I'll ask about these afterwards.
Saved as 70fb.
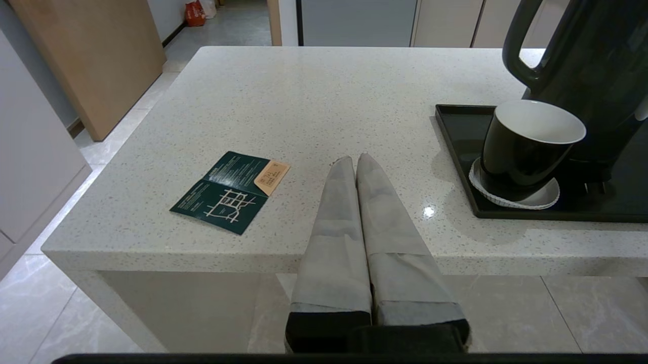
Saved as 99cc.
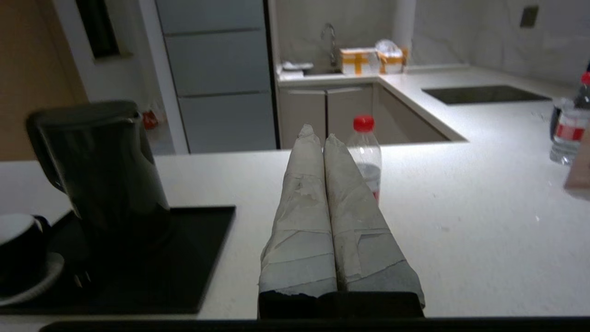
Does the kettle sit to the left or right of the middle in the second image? Left.
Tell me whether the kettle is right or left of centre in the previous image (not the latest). Right.
